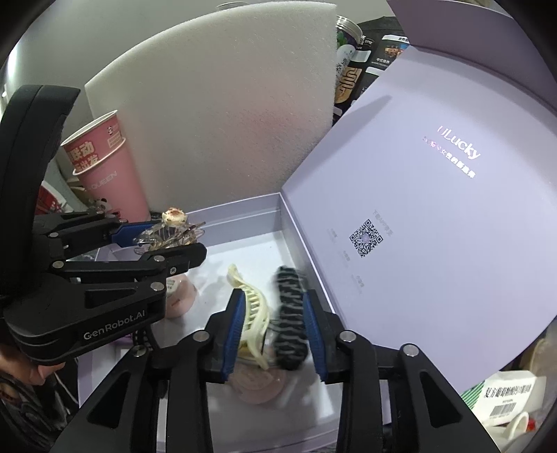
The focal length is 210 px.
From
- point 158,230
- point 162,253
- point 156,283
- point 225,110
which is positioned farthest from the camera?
point 225,110

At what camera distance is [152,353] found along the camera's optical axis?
6.6 centimetres

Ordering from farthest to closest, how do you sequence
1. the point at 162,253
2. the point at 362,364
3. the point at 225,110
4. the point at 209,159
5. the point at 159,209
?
the point at 159,209
the point at 209,159
the point at 225,110
the point at 162,253
the point at 362,364

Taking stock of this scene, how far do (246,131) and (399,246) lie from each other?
0.167 metres

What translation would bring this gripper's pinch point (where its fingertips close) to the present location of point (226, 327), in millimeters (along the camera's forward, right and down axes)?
(-46, -21, 1)

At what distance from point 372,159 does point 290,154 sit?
0.089 meters

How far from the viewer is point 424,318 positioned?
85 millimetres

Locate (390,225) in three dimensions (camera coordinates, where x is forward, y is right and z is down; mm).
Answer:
(116, 70, -8)

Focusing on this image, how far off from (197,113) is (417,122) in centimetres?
19.6

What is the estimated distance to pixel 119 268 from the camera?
0.290ft

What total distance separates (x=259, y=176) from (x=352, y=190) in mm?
111

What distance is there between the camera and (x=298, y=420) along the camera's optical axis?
125 millimetres

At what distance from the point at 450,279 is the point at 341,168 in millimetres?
116

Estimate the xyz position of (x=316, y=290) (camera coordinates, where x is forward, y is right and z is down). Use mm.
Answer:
(160, 33, 40)

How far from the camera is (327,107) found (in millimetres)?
164

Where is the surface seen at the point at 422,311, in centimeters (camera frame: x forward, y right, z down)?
(8.8, 7.7, 3.8)

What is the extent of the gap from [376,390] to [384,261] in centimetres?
8.2

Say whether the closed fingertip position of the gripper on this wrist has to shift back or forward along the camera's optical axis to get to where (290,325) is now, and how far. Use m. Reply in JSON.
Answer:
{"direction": "forward", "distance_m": 0.033}

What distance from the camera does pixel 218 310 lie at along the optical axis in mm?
198

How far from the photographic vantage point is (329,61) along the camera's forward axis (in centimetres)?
12.8

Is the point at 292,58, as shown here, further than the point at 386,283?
Yes

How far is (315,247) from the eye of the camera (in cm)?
16.3

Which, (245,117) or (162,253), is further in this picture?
(245,117)

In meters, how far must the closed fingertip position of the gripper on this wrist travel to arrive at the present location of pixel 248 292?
0.056

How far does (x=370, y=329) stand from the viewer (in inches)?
4.30

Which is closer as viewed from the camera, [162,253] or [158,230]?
[162,253]

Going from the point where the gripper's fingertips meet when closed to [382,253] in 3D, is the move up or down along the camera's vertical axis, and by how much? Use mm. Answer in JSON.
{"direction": "up", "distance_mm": 27}
